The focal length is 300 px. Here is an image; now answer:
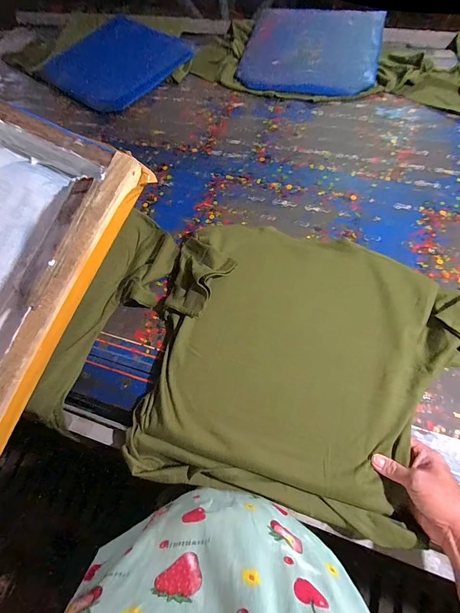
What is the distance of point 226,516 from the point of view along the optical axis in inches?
14.42

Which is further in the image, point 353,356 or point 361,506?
point 353,356

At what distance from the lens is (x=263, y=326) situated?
0.573m

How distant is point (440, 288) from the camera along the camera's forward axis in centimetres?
56.3

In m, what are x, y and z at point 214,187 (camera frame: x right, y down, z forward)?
(-0.037, -0.290, 0.736)

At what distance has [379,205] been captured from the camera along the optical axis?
0.672 m

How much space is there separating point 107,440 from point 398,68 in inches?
45.90

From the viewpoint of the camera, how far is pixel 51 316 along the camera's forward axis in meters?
0.328

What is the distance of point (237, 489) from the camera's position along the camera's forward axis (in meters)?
0.463

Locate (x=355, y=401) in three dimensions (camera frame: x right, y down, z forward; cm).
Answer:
(19.9, 15.0, 48.0)

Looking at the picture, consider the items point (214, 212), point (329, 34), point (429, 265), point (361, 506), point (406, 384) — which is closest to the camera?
point (361, 506)

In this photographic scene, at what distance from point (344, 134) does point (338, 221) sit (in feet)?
0.906

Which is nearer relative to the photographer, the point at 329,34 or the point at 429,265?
the point at 429,265

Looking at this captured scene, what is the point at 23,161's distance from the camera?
39.0 cm

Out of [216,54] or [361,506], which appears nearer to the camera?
[361,506]

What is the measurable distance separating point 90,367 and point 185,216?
15.38 inches

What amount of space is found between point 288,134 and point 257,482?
790mm

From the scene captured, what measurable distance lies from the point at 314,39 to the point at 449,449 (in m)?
1.129

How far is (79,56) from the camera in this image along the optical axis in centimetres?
103.4

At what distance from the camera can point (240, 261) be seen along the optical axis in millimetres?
609

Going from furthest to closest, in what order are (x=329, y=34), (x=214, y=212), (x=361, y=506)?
1. (x=329, y=34)
2. (x=214, y=212)
3. (x=361, y=506)

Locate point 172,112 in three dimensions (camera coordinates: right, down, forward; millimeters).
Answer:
(-167, -561, 876)

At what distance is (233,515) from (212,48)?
1222 millimetres
